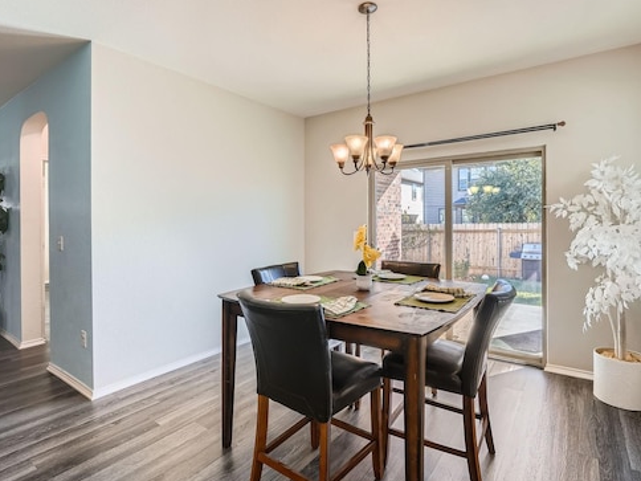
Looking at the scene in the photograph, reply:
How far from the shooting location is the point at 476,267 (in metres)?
3.71

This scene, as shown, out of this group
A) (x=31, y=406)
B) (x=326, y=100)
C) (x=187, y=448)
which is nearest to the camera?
(x=187, y=448)

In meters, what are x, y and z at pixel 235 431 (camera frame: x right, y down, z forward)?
(-0.55, 1.22, 2.42)

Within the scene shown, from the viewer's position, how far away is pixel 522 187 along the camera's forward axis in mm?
3403

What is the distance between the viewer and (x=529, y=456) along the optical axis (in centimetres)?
211

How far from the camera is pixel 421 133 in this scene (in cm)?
388

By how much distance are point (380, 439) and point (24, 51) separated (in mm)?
3723

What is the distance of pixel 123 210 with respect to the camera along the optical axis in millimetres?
3003

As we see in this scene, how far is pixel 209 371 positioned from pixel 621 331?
3278mm

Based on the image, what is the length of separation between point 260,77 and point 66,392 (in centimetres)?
312

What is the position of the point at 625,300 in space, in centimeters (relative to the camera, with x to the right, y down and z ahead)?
(208, 40, 251)

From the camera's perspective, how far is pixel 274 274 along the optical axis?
2.98 meters

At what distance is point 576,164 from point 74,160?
4.09m

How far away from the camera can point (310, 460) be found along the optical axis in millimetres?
2098

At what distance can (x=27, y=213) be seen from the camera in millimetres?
3931

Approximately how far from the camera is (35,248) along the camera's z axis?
4.00 m

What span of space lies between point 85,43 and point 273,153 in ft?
6.83

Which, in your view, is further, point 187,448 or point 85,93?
point 85,93

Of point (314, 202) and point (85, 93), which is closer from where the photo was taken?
point (85, 93)

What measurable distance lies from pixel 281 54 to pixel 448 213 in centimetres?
221

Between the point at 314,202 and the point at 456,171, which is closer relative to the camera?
the point at 456,171

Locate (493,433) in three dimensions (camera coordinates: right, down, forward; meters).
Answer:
(1.09, 1.22, 2.36)

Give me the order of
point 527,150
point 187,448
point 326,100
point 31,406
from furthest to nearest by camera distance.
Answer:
point 326,100 → point 527,150 → point 31,406 → point 187,448
